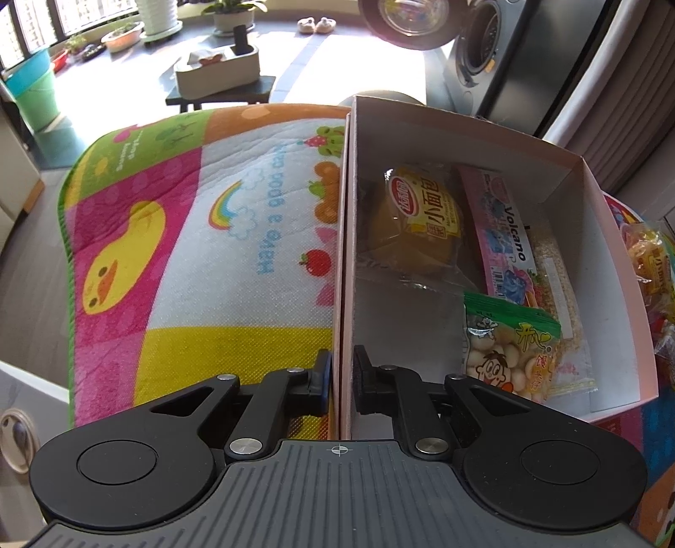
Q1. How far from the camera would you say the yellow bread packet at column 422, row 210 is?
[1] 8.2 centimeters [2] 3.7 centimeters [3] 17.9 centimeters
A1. 3

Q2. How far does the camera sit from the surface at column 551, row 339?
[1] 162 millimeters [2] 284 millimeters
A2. 1

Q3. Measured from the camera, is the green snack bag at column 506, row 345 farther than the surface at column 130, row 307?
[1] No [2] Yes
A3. 1

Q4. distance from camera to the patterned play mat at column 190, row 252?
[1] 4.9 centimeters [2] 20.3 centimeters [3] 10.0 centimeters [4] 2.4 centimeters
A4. 2

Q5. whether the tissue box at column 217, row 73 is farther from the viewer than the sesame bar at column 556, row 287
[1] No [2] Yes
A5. 2

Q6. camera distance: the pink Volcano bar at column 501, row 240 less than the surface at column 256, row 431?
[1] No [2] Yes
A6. 1

